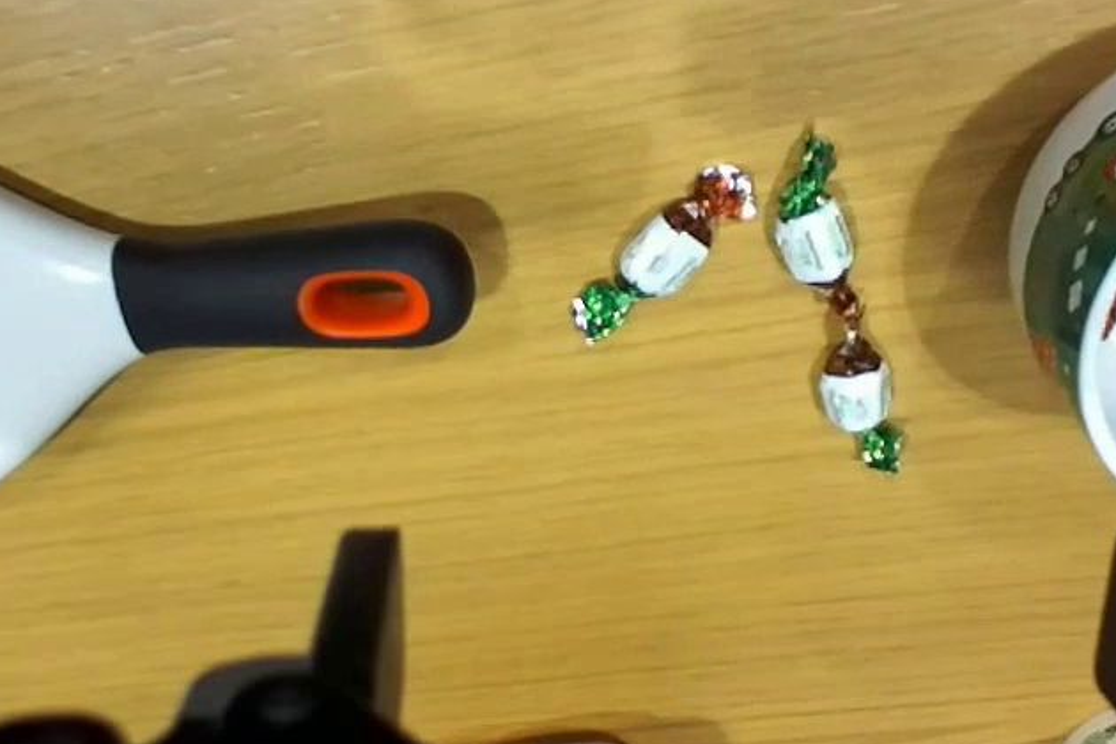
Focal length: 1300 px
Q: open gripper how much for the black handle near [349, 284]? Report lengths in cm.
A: My estimate is 3.2 centimetres.
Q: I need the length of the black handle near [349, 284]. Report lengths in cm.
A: It comes to about 10.1 centimetres.
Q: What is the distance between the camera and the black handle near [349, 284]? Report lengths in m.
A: Looks like 0.361 metres.
